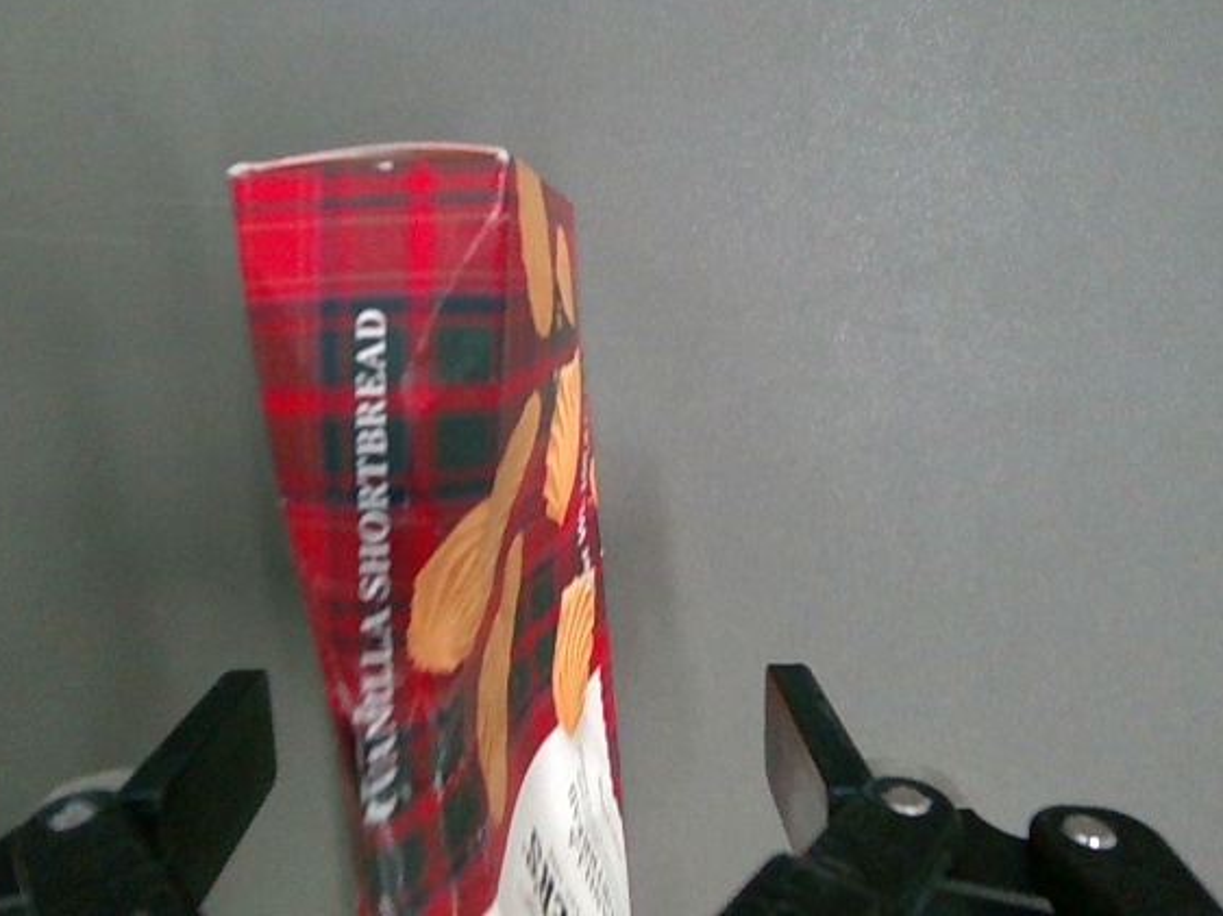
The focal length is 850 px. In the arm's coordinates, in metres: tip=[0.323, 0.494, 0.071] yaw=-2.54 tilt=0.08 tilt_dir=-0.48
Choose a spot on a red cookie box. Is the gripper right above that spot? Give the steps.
Red cookie box: at (458, 590)
Spot straight below the gripper: (511, 675)
Gap right in the image ~ -0.003 m
Gap up in the image ~ 0.029 m
Image right, in the arm's axes = (cos(yaw), sin(yaw)) = (cos(-2.54), sin(-2.54)) = (-0.824, -0.566)
Image up, in the arm's axes = (-sin(yaw), cos(yaw)) = (0.566, -0.824)
Move = gap right * image right + gap up * image up = -0.003 * (-0.824, -0.566) + 0.029 * (0.566, -0.824) = (0.019, -0.022) m
New position = tip + move = (0.323, 0.494) + (0.019, -0.022) = (0.342, 0.472) m
Length of the move = sqrt(0.019**2 + (-0.022)**2) = 0.029 m
Lined up (within 0.02 m)? 0.029 >= 0.02, so no
